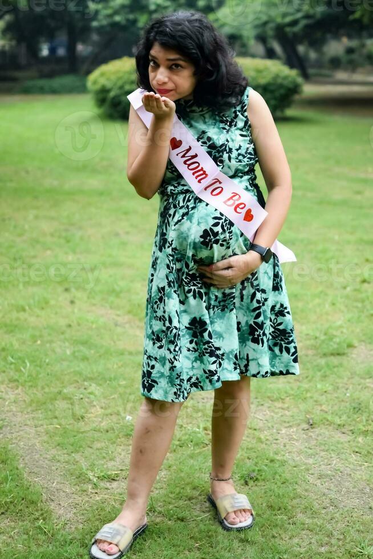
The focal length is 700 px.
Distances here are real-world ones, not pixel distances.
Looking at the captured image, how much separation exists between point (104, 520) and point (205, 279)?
1.02 meters

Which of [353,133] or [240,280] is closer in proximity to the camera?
[240,280]

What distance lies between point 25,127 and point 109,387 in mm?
12244

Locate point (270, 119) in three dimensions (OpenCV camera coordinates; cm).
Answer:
(28, -53, 234)

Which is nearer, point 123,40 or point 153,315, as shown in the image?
point 153,315

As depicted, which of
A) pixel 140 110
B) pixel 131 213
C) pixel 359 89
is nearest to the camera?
pixel 140 110

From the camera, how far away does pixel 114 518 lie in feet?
8.64

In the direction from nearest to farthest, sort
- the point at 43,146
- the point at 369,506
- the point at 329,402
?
1. the point at 369,506
2. the point at 329,402
3. the point at 43,146

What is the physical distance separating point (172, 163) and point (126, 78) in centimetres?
1416

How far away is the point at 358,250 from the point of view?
20.5ft

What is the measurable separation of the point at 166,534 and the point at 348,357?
1.91 m

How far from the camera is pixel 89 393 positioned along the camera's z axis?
11.9 ft

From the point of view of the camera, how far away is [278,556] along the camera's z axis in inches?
95.8

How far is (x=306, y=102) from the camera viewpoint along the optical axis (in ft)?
70.4

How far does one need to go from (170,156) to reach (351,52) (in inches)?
1317

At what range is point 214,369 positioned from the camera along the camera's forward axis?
2.31m

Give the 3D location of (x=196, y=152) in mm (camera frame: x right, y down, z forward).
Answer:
(32, -408, 2254)

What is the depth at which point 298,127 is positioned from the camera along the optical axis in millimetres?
15367

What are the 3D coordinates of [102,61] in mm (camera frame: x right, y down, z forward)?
(-4404, -11392, 36688)

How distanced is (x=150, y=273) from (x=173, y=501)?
965mm

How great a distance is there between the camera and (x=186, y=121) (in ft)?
7.53

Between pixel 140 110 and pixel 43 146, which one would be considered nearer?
pixel 140 110

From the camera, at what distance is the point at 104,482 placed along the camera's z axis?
9.45ft
